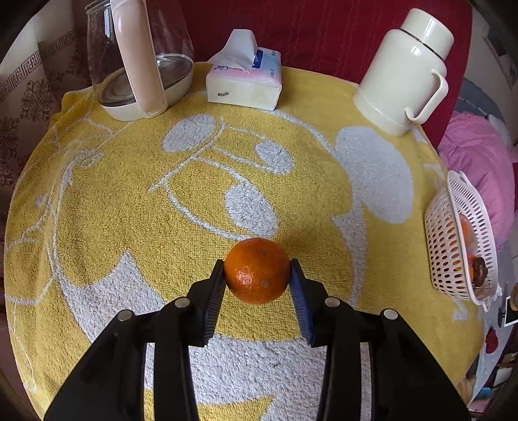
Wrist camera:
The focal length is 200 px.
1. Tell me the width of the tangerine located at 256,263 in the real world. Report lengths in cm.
About 3.6 cm across.
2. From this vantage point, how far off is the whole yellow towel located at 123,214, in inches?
About 5.9 in from the camera.
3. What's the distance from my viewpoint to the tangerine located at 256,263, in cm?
Maybe 10.0 cm.
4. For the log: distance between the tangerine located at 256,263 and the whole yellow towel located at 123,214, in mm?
roughly 133 mm
